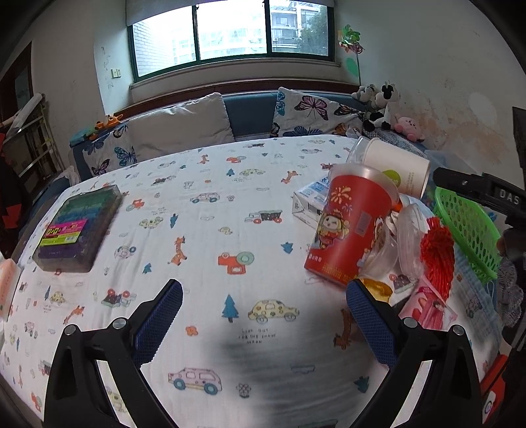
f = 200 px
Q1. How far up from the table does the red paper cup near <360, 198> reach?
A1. 109 mm

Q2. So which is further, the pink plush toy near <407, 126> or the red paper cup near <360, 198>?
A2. The pink plush toy

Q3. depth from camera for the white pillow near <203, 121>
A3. 995 mm

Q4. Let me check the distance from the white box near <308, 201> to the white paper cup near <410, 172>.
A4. 141 mm

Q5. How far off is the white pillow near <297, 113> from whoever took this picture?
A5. 1055 mm

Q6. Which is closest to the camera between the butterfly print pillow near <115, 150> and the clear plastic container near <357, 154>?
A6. The clear plastic container

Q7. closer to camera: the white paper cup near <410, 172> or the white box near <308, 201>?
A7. The white paper cup

